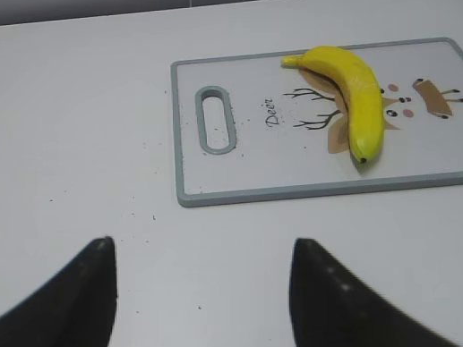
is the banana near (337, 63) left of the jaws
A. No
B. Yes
A. No
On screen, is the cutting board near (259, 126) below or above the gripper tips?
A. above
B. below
A. above
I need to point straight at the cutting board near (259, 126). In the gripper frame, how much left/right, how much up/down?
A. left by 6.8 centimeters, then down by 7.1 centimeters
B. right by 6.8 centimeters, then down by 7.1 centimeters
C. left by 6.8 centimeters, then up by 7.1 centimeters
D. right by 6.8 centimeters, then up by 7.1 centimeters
B. right by 6.8 centimeters, then down by 7.1 centimeters
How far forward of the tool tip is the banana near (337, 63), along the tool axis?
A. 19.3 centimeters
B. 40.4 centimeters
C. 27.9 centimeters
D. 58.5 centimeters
B. 40.4 centimeters
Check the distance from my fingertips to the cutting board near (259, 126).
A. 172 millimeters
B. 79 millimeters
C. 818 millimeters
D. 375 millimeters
D. 375 millimeters
